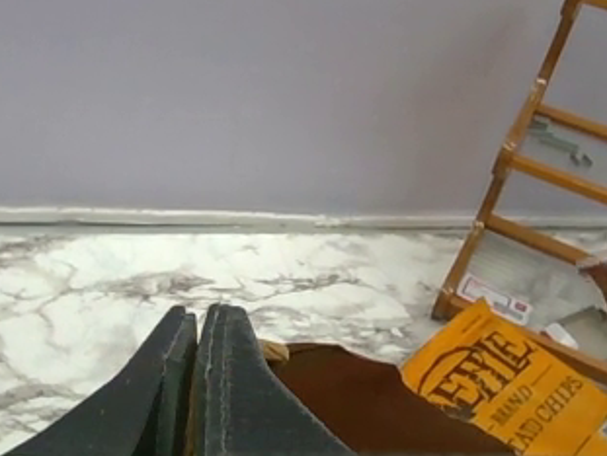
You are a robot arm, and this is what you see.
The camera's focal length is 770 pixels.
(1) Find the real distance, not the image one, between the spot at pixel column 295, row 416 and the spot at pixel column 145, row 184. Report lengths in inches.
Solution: Approximately 26.7 in.
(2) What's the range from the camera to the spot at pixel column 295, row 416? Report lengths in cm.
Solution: Approximately 9.0 cm.
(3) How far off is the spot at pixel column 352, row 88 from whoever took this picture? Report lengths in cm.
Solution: Approximately 74.6 cm.
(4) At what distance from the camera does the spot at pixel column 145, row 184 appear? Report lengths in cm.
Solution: Approximately 74.7 cm.
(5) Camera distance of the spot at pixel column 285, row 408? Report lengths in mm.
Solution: Approximately 93 mm.
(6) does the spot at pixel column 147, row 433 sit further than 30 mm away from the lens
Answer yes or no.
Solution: Yes.
